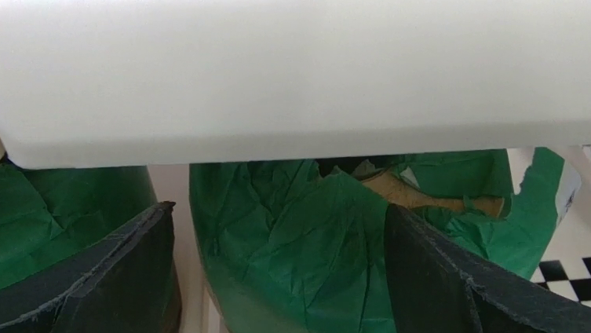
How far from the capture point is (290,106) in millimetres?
62

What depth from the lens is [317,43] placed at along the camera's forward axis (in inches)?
2.34

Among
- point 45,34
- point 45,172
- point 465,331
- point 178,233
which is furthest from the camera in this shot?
point 178,233

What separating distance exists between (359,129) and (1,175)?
0.451 feet

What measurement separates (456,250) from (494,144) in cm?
4.9

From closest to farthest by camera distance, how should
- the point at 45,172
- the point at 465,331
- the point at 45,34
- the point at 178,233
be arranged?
the point at 45,34 → the point at 465,331 → the point at 45,172 → the point at 178,233

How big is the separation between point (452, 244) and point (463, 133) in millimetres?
55

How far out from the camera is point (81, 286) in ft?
0.28

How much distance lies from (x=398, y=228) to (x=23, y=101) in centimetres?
9.8

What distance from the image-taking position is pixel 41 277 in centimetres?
9.1

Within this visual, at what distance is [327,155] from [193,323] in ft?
0.67

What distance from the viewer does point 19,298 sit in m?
0.08

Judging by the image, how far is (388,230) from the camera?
144 millimetres

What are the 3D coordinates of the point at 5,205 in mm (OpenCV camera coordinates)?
(-87, 12, 150)

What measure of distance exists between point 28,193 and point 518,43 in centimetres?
14.4

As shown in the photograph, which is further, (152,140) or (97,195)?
(97,195)

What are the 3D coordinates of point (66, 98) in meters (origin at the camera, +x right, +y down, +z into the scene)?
(-0.028, -0.008, 0.060)

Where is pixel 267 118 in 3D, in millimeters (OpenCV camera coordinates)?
(-4, -6, 63)

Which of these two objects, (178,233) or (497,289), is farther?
(178,233)

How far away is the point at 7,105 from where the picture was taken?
0.06 meters

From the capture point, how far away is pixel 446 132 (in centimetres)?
6.5

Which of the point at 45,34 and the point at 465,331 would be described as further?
the point at 465,331

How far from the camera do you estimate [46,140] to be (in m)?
0.06
